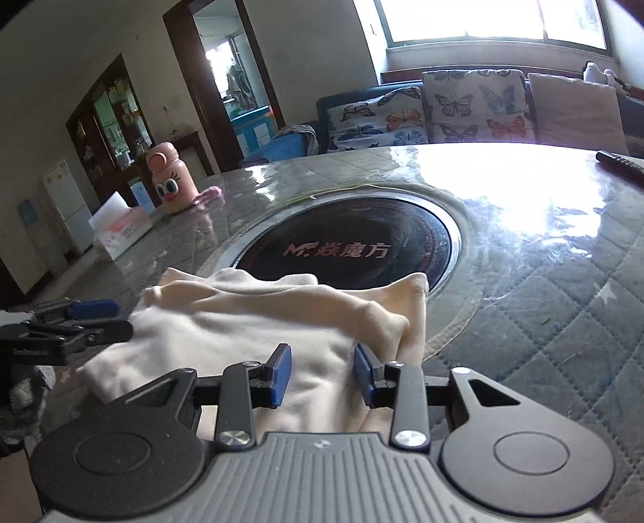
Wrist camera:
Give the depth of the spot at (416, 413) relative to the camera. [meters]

0.065 m.

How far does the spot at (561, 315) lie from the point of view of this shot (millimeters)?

158 mm.

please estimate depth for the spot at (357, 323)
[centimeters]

18.6 cm.

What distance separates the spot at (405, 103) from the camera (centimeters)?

148.1 cm.

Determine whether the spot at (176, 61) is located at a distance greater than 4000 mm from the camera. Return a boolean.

False

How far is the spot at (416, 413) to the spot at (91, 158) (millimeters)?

5330 mm.

